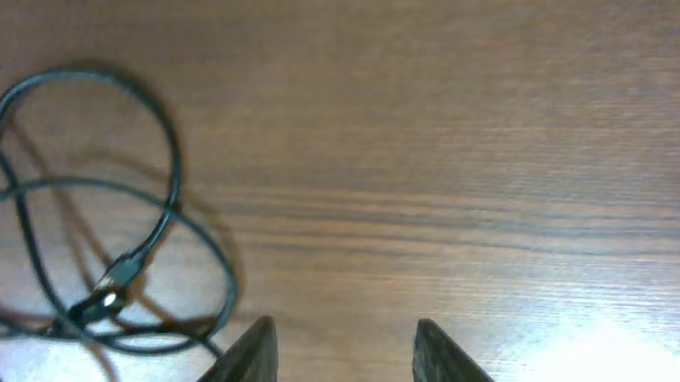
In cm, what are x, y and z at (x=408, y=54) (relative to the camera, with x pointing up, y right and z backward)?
(7.7, 3.9, -22.5)

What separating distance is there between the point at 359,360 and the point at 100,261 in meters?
0.181

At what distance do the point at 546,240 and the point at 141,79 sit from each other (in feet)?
0.856

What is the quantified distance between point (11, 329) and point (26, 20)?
20.9cm

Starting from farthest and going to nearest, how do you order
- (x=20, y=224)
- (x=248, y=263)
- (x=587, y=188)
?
(x=20, y=224), (x=248, y=263), (x=587, y=188)

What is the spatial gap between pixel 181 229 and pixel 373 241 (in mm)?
122

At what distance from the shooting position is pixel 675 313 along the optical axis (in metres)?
0.216

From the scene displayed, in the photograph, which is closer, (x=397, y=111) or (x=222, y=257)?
(x=397, y=111)

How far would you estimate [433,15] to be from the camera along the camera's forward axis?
0.726 feet

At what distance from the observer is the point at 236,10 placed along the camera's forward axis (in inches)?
9.33

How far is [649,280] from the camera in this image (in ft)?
0.711

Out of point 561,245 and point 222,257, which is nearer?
point 561,245

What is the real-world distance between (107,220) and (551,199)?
27.4 cm

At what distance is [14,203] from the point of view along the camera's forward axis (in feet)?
0.884

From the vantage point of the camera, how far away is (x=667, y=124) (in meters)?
0.209

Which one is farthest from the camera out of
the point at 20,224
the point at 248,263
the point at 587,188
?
the point at 20,224

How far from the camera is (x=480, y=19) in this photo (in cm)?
21.8

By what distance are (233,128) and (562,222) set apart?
199 mm

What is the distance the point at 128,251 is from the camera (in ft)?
0.853

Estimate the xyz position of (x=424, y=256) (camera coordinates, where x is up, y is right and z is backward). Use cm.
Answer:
(-3.8, 5.0, -23.3)

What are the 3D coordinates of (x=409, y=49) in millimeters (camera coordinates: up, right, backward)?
(80, 39, -225)

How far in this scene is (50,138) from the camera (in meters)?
0.262

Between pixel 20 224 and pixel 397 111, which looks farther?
pixel 20 224
